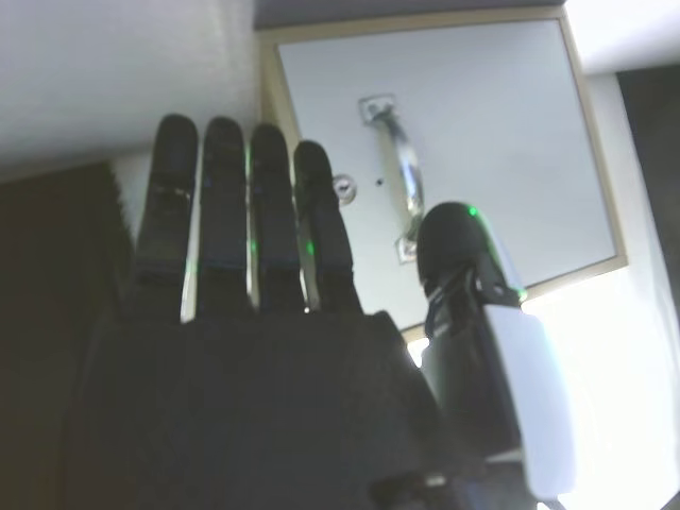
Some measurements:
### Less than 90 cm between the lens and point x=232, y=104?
Yep.

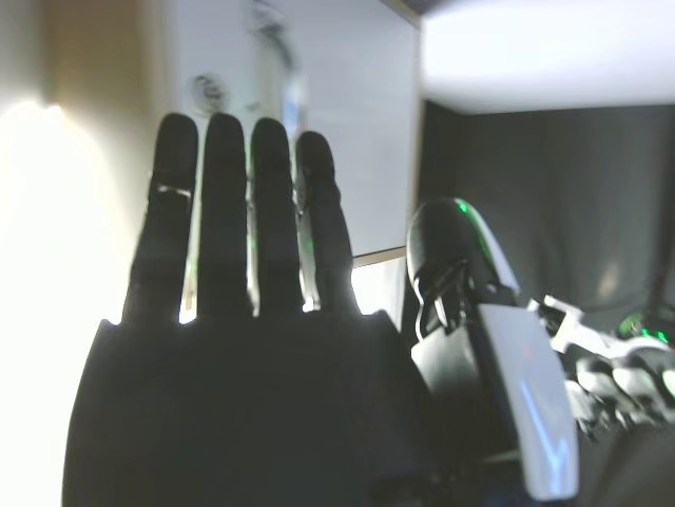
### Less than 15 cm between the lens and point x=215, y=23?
Nope.

